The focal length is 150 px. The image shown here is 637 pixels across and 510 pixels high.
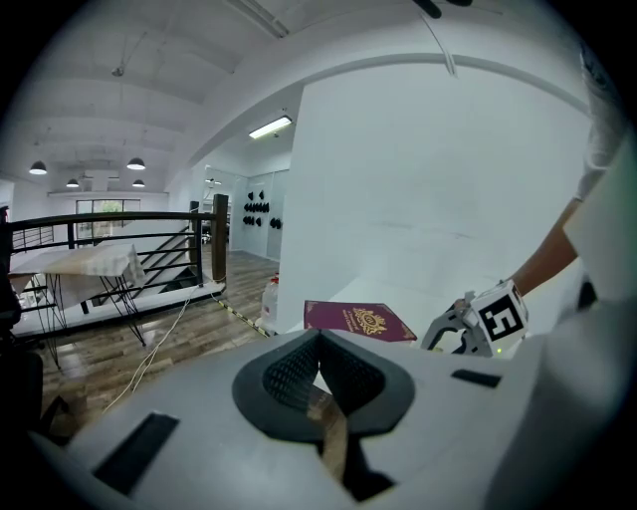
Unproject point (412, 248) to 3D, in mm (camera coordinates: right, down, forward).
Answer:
(437, -29, 635)

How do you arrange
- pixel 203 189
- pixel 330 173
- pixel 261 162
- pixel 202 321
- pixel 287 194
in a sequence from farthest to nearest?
pixel 261 162 > pixel 203 189 > pixel 202 321 > pixel 287 194 > pixel 330 173

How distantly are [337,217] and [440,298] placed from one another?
64.7cm

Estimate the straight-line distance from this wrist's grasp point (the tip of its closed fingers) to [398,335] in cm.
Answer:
24.0

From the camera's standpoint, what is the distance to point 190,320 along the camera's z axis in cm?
118.3

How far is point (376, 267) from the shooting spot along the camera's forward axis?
0.728 meters

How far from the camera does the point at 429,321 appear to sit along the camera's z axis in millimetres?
381

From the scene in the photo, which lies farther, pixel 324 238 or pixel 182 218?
pixel 182 218

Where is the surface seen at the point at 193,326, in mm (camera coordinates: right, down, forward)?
(-1206, 691, 1123)

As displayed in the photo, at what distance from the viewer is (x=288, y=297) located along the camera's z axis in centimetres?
105.3

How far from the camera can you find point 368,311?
34.7cm

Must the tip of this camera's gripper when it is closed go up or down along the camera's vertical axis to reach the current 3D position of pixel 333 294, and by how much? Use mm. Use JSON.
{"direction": "down", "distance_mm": 179}

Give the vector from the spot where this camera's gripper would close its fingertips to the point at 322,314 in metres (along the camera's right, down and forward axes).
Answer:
(0.001, 0.078, 0.207)

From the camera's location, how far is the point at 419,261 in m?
0.623

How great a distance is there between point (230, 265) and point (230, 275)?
0.640 m

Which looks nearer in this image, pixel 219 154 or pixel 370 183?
pixel 370 183

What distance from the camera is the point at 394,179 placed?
2.101ft

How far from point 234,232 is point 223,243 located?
2.980 meters

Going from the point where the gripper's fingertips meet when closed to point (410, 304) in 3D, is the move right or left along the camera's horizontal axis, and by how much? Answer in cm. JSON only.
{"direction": "right", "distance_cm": 33.2}

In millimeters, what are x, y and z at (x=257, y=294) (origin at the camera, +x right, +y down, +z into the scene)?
(-885, 573, 2044)

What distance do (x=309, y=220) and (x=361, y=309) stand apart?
0.669 metres

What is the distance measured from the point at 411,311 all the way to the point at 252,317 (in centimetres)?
156.9

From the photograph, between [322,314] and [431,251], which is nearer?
[322,314]

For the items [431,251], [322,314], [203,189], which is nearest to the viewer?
[322,314]

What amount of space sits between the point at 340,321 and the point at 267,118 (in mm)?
3886

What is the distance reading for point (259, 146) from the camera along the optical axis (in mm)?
3817

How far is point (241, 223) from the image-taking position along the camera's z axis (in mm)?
4467
